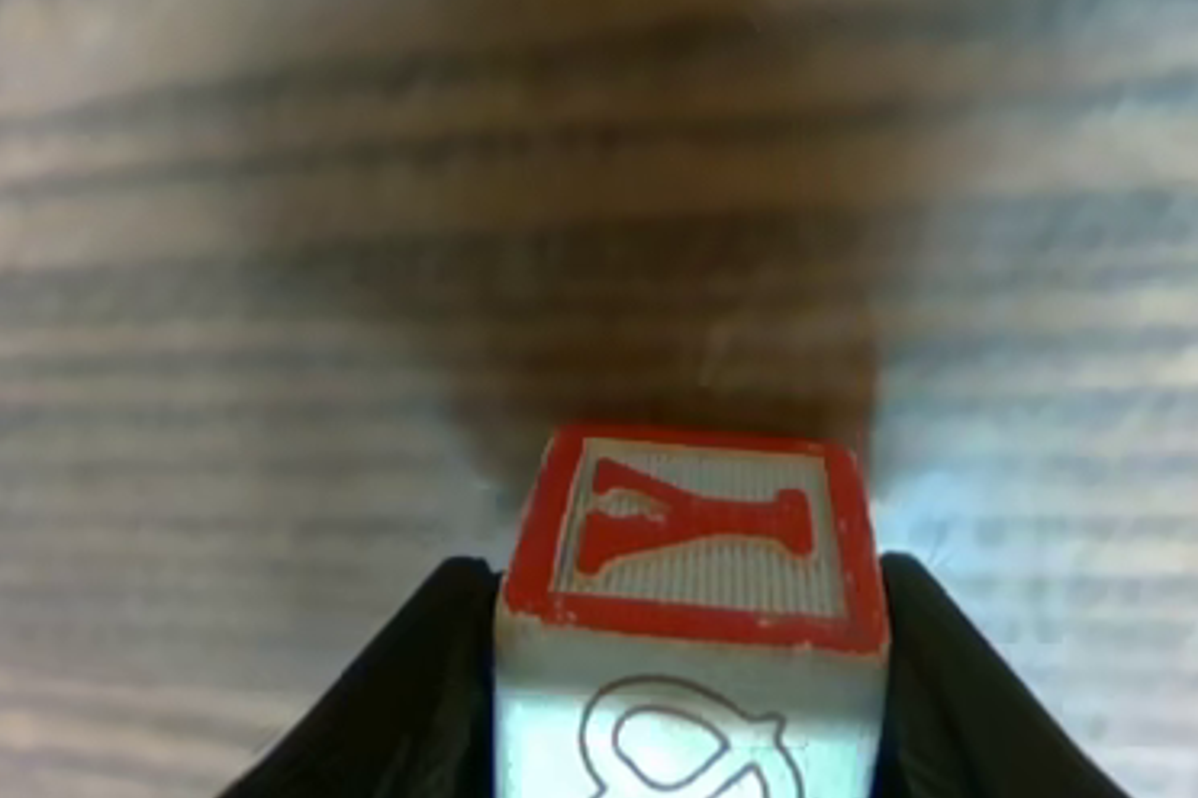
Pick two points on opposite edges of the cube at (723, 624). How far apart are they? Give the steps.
Physical size: about 2.9 cm
Edge pixels: (497, 624), (887, 624)
Size in the image = 887 - 497 = 390 px
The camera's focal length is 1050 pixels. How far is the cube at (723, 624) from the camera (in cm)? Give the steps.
Distance from the camera = focal length * physical size / size in the image = 1050 * 2.9 / 390 = 7.8 cm
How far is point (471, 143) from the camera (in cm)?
9.6
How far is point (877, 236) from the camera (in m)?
0.096
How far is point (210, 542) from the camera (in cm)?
11.7
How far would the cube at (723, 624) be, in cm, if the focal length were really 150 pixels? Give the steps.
Distance from the camera = focal length * physical size / size in the image = 150 * 2.9 / 390 = 1.1 cm
